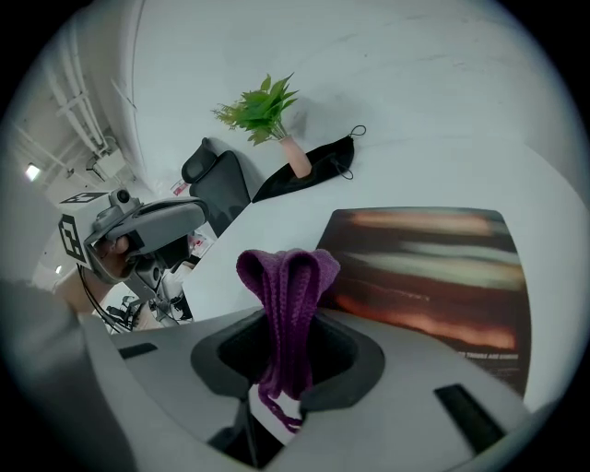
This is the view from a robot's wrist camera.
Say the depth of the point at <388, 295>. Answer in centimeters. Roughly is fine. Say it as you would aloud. ten centimetres
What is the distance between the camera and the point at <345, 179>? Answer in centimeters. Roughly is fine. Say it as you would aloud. twenty-eight centimetres
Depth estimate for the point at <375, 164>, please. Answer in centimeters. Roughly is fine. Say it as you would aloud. twenty-seven centimetres
